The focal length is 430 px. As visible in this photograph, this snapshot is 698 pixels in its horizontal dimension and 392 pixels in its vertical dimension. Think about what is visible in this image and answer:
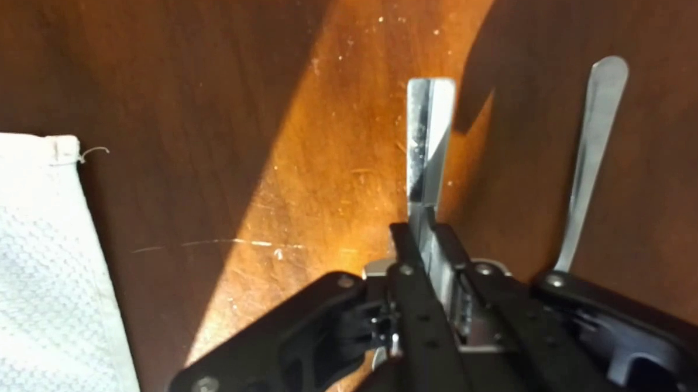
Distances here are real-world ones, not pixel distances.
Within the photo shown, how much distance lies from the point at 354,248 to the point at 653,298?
13.0 cm

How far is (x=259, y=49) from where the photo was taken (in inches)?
6.51

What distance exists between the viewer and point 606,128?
16.8cm

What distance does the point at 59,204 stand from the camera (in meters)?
0.179

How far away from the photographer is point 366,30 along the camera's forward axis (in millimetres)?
162

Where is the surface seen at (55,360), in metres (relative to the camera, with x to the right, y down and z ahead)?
(-0.136, 0.076, 0.196)

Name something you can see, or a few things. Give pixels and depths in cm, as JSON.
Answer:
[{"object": "white cloth", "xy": [31, 271], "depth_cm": 18.8}, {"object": "shiny silver utensil", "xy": [429, 138], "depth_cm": 15.3}]

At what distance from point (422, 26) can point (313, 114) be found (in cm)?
5.2

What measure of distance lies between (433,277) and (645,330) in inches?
2.61

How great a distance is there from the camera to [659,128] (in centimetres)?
16.8

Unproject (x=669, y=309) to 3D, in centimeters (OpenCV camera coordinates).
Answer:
(13.9, 4.9, 18.6)

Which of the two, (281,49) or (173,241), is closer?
(281,49)

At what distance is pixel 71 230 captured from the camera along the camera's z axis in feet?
0.598

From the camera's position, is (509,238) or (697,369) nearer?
(697,369)

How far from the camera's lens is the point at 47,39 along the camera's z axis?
167 millimetres

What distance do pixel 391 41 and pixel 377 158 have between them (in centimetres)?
4.5

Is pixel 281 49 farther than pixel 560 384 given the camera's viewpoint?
Yes

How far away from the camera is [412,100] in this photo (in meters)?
0.150
